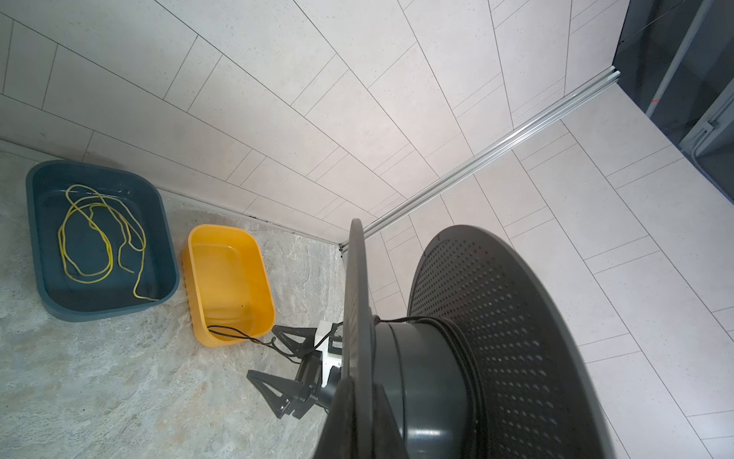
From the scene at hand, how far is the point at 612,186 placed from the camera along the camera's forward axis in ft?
2.148

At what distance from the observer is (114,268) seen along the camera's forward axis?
1.466 feet

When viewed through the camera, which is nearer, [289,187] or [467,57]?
[467,57]

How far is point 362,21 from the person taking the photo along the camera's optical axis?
0.429 meters

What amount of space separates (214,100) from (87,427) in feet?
1.675

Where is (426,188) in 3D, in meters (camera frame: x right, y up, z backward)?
(0.258, 0.188, -0.922)

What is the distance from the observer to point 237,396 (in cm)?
51.7

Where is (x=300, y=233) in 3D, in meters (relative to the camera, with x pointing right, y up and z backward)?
(-0.192, 0.037, -0.914)

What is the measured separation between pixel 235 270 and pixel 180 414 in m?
0.288

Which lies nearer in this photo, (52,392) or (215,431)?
(52,392)

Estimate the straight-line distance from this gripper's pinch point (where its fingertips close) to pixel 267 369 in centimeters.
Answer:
57.7

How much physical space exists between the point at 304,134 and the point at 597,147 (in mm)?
770

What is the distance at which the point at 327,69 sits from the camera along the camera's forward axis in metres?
0.481

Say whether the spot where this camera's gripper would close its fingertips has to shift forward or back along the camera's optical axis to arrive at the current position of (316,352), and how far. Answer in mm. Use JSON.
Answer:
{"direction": "forward", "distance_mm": 316}

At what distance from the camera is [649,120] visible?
0.633 metres

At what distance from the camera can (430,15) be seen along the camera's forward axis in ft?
1.469

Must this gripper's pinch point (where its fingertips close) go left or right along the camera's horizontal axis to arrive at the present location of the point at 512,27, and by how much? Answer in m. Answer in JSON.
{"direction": "right", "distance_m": 0.311}

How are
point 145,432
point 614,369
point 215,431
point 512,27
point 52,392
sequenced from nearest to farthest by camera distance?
1. point 52,392
2. point 145,432
3. point 215,431
4. point 512,27
5. point 614,369

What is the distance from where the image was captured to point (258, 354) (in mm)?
589

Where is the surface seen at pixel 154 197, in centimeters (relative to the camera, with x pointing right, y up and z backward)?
(-38.7, 8.7, -49.7)

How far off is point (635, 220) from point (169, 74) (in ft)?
3.370

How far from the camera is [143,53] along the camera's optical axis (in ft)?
1.268

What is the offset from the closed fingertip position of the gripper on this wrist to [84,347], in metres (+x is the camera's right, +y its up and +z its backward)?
(-0.401, -0.092, -0.286)

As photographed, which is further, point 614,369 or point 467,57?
point 614,369

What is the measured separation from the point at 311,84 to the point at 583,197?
742mm

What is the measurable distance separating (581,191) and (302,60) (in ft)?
2.500

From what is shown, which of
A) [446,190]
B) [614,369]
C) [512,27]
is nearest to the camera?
[512,27]
